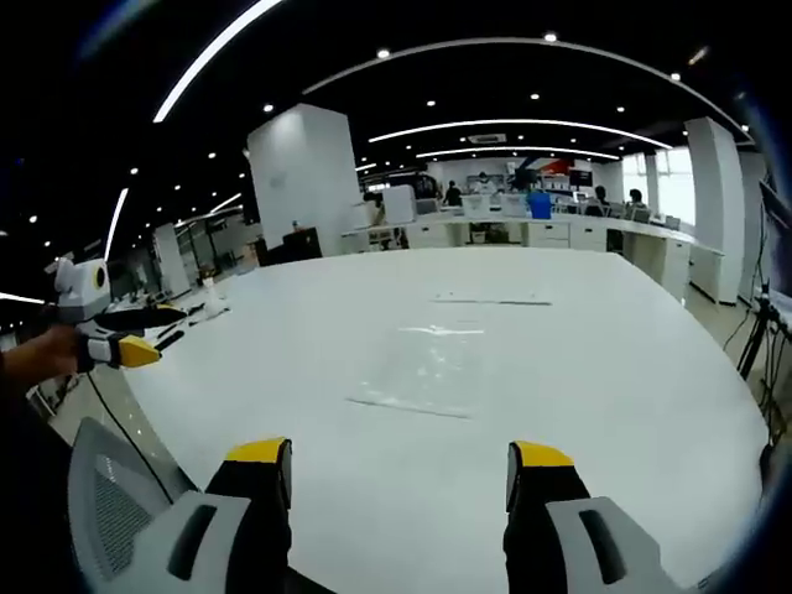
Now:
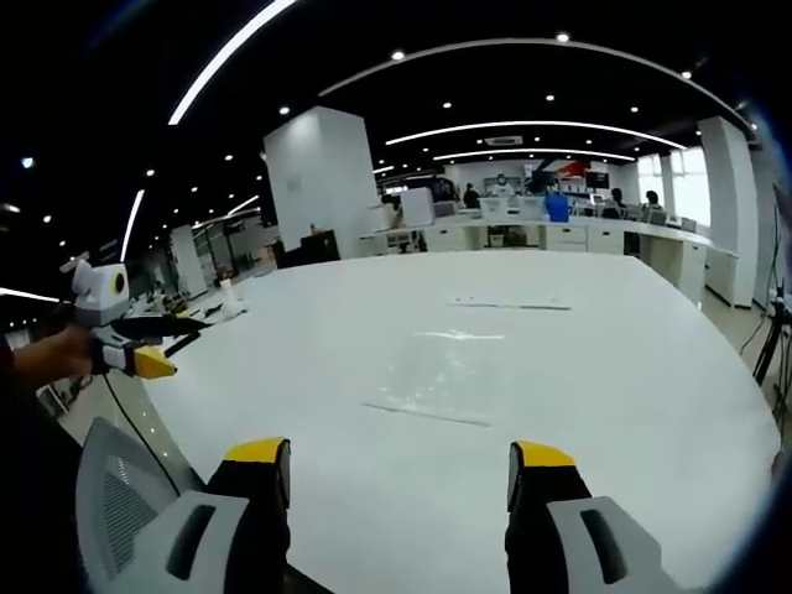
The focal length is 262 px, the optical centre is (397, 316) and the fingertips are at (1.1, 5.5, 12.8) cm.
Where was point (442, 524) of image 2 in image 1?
[431, 517]
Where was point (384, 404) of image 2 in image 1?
[365, 398]
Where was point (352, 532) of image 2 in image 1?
[343, 527]
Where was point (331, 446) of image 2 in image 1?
[318, 440]
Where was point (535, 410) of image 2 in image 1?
[517, 404]
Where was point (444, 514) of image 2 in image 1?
[433, 507]
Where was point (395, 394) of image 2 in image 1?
[378, 389]
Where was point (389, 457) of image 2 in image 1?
[373, 451]
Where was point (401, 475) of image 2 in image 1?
[387, 469]
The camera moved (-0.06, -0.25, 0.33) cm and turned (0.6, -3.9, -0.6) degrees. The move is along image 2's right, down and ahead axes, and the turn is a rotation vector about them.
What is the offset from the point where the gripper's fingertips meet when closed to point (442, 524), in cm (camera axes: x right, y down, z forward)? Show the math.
In image 1: (431, 517)
Lens distortion: too large to triangulate
Depth: about 17.4 cm
Right of the camera: about 4.0 cm
Down from the camera: about 18.3 cm
Offset = (right, down, depth) - fingertips = (4.0, 18.3, 17.4) - (1.1, 5.5, 12.8) = (2.9, 12.8, 4.6) cm
Would closing now pinch that exact spot? no
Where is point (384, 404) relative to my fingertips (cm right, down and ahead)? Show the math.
In image 1: (365, 398)
Lens distortion: small
Without the rotation = (365, 398) rotated by (-0.6, 3.9, 0.6) degrees = (382, 400)
Disparity in y = 400 - 404 = -4 px, too small to triangulate
Depth: about 34.1 cm
Right of the camera: about -1.7 cm
Down from the camera: about 11.9 cm
Offset = (right, down, depth) - fingertips = (-1.7, 11.9, 34.1) - (1.1, 5.5, 12.8) = (-2.8, 6.4, 21.3) cm
Would closing now pinch that exact spot? no
